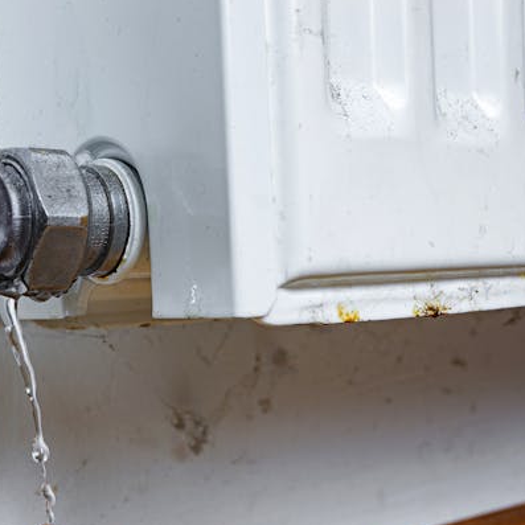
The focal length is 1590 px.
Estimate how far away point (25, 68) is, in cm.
37.3
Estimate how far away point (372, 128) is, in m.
0.33
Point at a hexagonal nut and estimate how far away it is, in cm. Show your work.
Location: (53, 217)
Endpoints: (45, 150), (61, 292)
Span in the image = sqrt((61 - 45)^2 + (292 - 150)^2) = 143 px
True span ≈ 2.9 cm
Depth = focal length * true span / span in the image = 1590 * 2.9 / 143 = 32.2 cm
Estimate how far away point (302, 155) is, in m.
0.32
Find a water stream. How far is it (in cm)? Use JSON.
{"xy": [36, 450], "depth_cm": 34.7}
